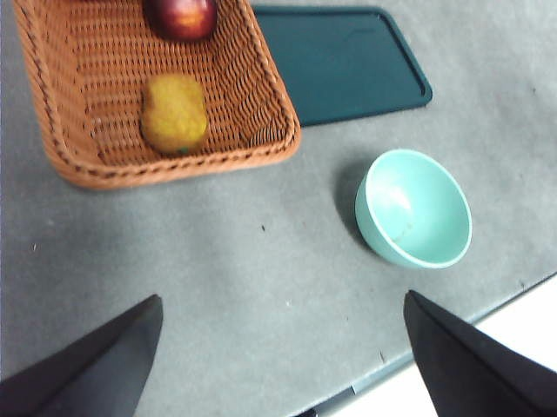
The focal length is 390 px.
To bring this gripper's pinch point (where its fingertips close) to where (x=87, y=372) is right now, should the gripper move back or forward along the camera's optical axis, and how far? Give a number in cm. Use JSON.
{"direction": "back", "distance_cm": 4.0}

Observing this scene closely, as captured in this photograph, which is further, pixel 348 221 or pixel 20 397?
pixel 348 221

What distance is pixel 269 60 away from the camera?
1.201ft

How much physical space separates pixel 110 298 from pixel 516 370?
0.930 ft

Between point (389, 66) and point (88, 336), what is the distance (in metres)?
0.520

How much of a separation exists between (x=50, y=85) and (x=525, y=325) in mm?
510

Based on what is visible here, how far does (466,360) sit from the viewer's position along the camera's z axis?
8.7 centimetres

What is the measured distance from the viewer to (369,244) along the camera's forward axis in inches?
15.26

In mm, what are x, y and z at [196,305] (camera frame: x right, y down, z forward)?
(-71, 78, 318)

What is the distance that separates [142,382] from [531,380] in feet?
0.306

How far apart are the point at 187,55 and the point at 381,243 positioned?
26.8 centimetres

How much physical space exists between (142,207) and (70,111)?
0.090m

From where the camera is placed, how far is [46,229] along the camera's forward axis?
29.9 cm

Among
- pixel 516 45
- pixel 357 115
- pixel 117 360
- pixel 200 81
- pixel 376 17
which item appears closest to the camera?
pixel 117 360

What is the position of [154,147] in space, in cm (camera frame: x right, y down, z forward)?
(-10.9, -5.2, 33.0)

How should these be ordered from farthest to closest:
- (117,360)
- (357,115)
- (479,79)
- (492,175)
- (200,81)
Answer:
1. (479,79)
2. (492,175)
3. (357,115)
4. (200,81)
5. (117,360)

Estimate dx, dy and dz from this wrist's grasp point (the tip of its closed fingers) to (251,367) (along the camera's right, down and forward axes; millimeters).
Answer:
(-27, 97, 193)

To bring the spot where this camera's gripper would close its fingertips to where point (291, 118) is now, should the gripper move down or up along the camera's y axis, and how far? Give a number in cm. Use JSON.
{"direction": "up", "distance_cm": 10.9}

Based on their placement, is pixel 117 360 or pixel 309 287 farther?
pixel 309 287

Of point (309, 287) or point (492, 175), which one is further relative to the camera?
point (492, 175)

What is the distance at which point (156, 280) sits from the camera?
314 millimetres

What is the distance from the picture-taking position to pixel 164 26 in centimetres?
36.9

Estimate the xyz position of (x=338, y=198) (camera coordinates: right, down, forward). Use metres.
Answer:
(0.057, -0.011, 0.416)

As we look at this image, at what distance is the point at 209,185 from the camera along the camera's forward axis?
1.194 feet

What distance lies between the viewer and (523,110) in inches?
24.18

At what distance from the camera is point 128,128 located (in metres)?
0.346

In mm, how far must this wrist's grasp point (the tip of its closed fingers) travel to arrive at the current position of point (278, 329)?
225
